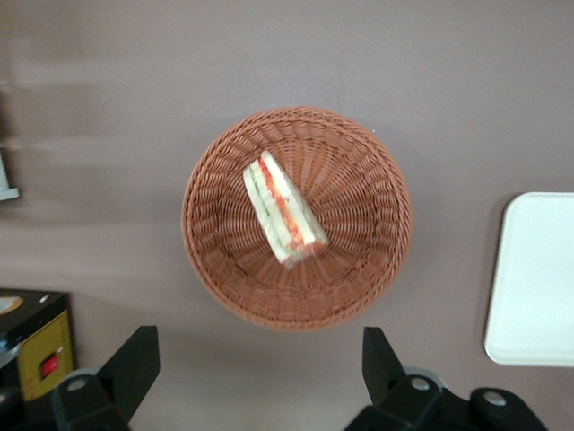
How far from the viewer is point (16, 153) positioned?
489 mm

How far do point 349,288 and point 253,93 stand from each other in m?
0.30

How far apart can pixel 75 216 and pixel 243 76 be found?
0.32 metres

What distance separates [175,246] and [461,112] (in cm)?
44.0

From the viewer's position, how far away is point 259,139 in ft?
1.47

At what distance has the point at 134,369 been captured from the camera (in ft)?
0.41

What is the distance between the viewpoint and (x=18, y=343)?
0.43 m

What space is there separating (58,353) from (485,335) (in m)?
0.64

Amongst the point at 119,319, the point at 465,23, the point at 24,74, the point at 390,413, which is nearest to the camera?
the point at 390,413

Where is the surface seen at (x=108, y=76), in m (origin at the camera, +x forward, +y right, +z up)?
(0.463, -0.242, 0.192)

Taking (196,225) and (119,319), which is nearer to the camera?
(196,225)

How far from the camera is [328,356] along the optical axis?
54.6 cm

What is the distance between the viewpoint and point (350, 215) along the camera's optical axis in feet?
1.57

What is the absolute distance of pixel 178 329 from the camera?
1.784 feet

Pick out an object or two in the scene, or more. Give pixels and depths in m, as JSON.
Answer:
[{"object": "tray", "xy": [536, 278], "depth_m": 0.505}, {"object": "sandwich", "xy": [282, 211], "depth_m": 0.392}]

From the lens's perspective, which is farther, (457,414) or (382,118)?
(382,118)

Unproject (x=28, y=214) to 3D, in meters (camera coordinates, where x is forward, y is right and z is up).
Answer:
(0.509, -0.385, 0.009)

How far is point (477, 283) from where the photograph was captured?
51.2cm
